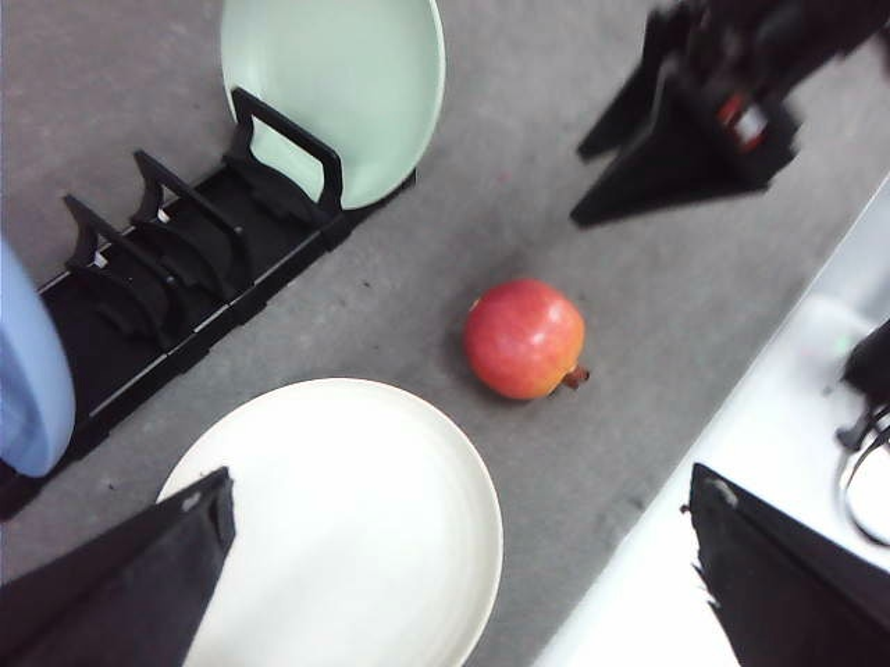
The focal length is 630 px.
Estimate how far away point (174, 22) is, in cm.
62.0
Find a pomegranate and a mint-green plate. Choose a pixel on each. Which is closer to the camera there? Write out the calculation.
Pomegranate: at (523, 334), depth ≈ 40.2 cm
Mint-green plate: at (351, 68), depth ≈ 47.9 cm
Comparison: 40.2 < 47.9
Answer: pomegranate
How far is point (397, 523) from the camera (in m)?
0.398
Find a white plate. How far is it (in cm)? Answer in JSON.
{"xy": [366, 555], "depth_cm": 38.7}
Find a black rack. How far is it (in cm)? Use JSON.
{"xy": [143, 299], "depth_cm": 43.4}
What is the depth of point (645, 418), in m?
0.453
